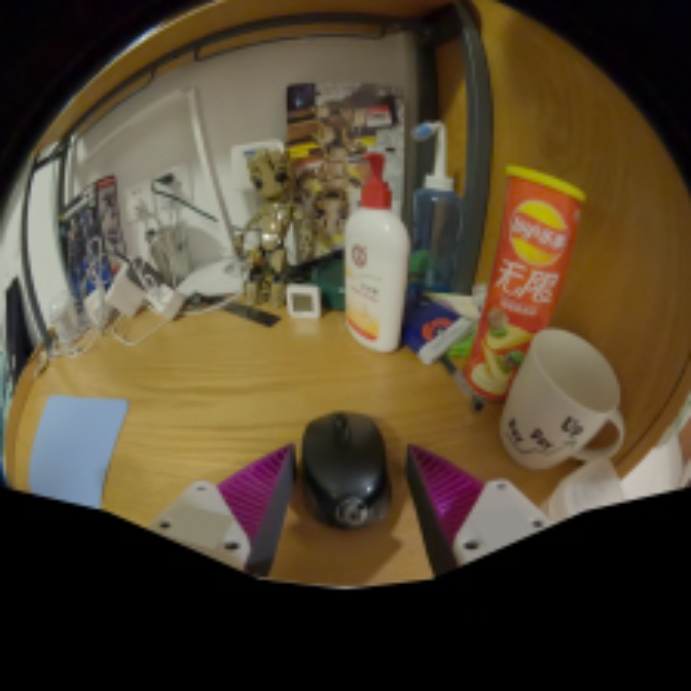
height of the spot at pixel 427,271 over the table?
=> about 46 millimeters
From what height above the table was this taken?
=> about 196 millimeters
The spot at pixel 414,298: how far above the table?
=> about 33 millimeters
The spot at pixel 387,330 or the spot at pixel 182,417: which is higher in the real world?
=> the spot at pixel 387,330
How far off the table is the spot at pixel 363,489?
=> about 40 millimeters
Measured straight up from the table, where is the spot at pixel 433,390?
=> about 0 millimeters
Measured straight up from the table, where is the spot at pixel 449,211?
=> about 138 millimeters
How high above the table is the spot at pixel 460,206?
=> about 147 millimeters
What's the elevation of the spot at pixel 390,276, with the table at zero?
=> about 94 millimeters
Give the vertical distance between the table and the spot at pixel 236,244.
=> about 76 millimeters
